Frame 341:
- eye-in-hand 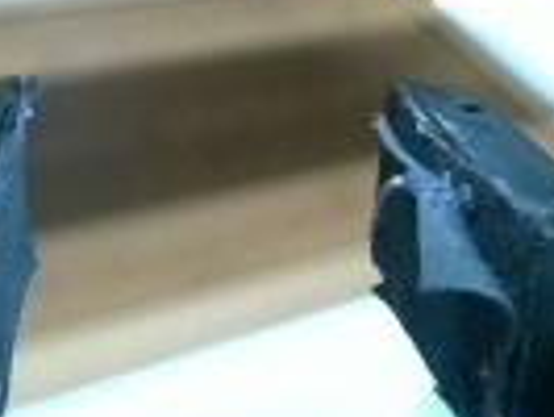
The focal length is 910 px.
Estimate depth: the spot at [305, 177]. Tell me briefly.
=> About 42.0 cm.
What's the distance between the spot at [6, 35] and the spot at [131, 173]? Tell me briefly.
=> About 10.8 cm, straight-line.
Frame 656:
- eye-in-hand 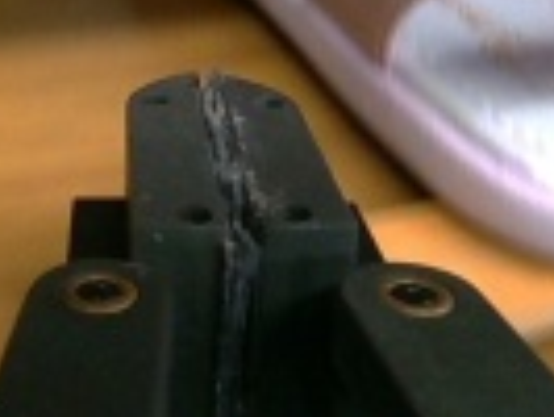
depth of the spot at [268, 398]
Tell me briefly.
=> Its depth is about 8.0 cm.
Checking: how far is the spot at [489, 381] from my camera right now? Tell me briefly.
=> Approximately 6.5 cm.
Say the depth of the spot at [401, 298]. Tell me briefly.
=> 7.4 cm, roughly.
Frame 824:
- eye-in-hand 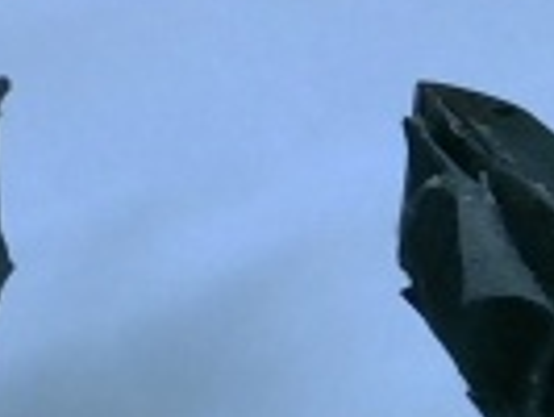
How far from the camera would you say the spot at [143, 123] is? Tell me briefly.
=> It's 21.9 cm away.
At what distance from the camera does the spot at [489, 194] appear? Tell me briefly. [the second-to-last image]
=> Around 14.4 cm.
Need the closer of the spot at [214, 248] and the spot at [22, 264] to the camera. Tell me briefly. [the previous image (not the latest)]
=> The spot at [214, 248] is closer to the camera.
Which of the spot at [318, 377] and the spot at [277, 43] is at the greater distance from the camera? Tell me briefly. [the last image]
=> The more distant is the spot at [277, 43].
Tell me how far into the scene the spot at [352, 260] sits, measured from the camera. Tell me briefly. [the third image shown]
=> 21.3 cm, roughly.
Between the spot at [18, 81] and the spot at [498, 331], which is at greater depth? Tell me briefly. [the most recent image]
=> I think the spot at [18, 81].
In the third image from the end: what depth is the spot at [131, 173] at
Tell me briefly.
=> Roughly 38.6 cm from the viewpoint.
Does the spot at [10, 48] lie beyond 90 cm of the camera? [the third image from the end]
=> No
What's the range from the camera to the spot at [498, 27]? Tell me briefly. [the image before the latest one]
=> About 17.1 cm.
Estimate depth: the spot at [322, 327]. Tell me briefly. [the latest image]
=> That's 20.2 cm.
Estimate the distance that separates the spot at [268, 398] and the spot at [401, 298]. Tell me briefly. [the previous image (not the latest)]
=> It's about 1.5 cm.
